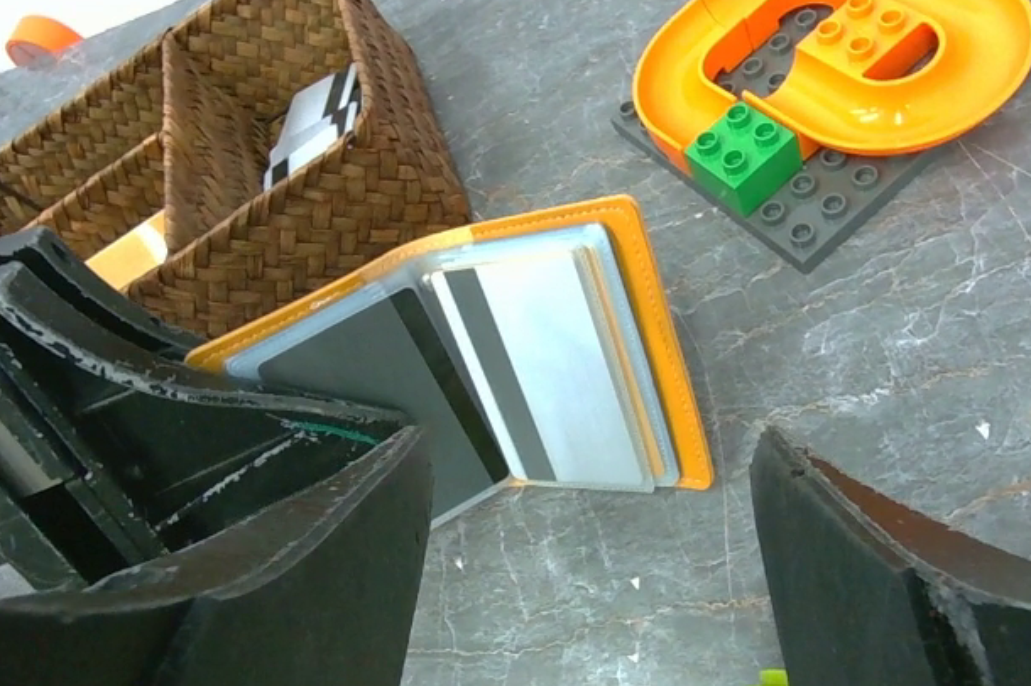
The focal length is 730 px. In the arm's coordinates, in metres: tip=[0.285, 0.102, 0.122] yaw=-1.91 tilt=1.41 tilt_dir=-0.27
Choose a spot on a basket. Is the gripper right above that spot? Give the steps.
Basket: pixel (158, 144)
Spot straight below the gripper: (725, 563)
Error right in the picture ~ -0.249 m
Error up in the picture ~ 0.210 m
Picture right, in the arm's axes = (cos(yaw), sin(yaw)) = (cos(-1.91), sin(-1.91)) = (-0.333, -0.943)
Picture up, in the arm's axes = (-sin(yaw), cos(yaw)) = (0.943, -0.333)
Move = error right * picture right + error up * picture up = -0.249 * (-0.333, -0.943) + 0.210 * (0.943, -0.333) = (0.281, 0.165) m
Target = tip + move = (0.285, 0.102) + (0.281, 0.165) = (0.566, 0.267) m
Length of the move = sqrt(0.281**2 + 0.165**2) = 0.326 m
Lined up (within 0.02 m)? 0.326 >= 0.02, so no
